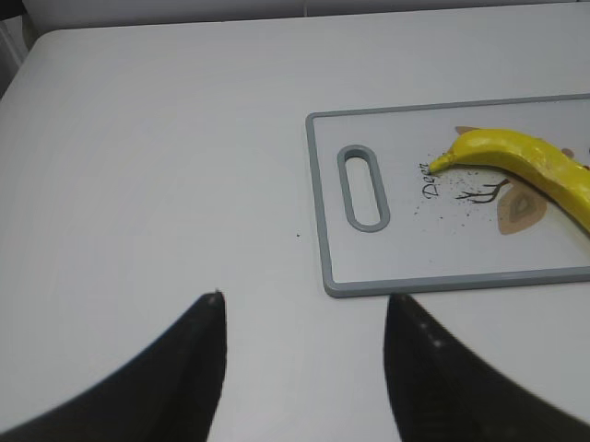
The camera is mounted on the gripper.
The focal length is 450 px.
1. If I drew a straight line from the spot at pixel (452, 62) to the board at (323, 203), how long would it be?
~28.1 cm
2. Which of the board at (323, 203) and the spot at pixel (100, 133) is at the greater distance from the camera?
The spot at pixel (100, 133), I'd say.
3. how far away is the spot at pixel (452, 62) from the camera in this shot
Approximately 56.8 cm.
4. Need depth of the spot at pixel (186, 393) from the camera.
Looks like 8.5 cm.
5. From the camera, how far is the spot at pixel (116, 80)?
That's 57.0 cm.
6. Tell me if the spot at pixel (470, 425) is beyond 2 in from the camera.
Yes
